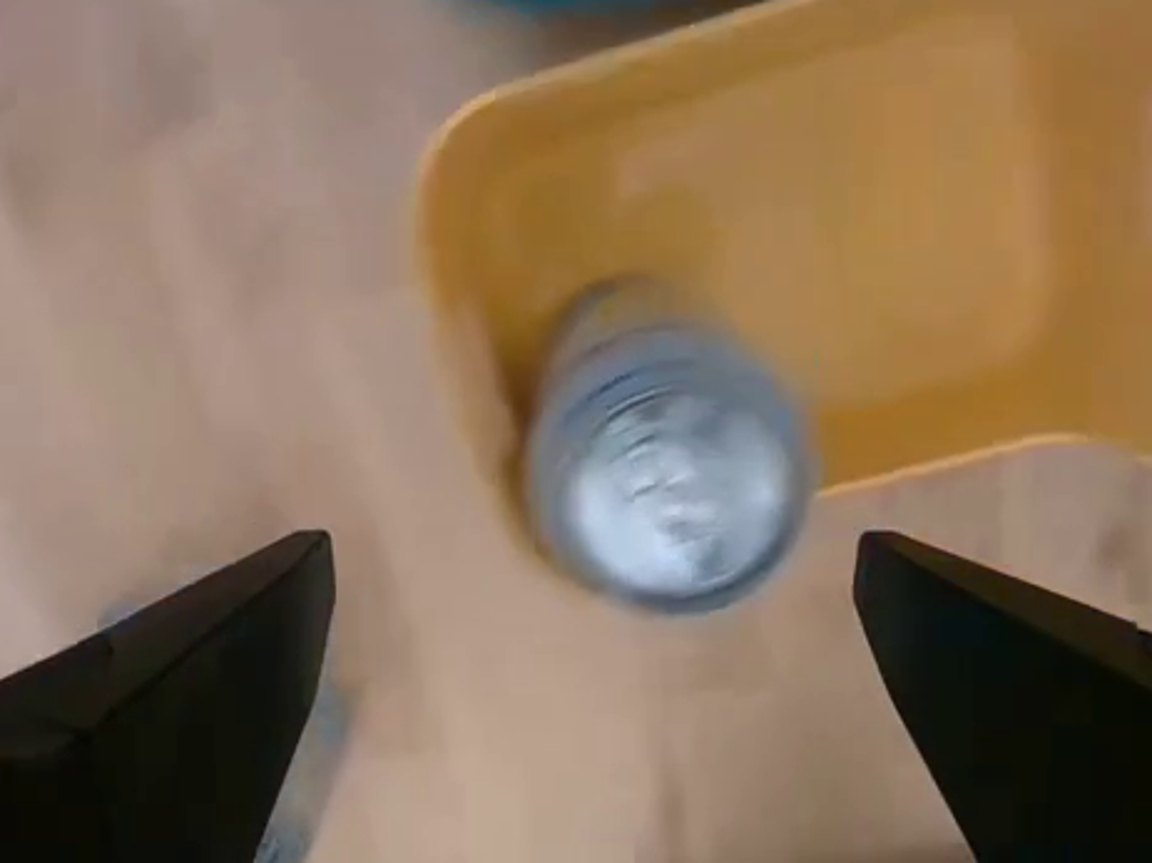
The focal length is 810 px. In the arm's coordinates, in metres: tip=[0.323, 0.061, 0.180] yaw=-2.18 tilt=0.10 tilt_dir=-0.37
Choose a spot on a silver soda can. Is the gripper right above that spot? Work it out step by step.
Silver soda can: pixel (665, 466)
Where the gripper would land: (598, 440)
Offset right in the picture ~ 0.015 m
Offset up in the picture ~ -0.006 m
Picture right, in the arm's axes = (cos(yaw), sin(yaw)) = (cos(-2.18), sin(-2.18)) = (-0.572, -0.820)
Picture up, in the arm's axes = (-sin(yaw), cos(yaw)) = (0.820, -0.572)
Move = offset right * picture right + offset up * picture up = 0.015 * (-0.572, -0.820) + (-0.006) * (0.820, -0.572) = (-0.013, -0.009) m
Target = tip + move = (0.323, 0.061) + (-0.013, -0.009) = (0.310, 0.052) m
Length of the move = sqrt((-0.013)**2 + (-0.009)**2) = 0.016 m
Lined up (within 0.02 m)? 0.016 < 0.02, so yes
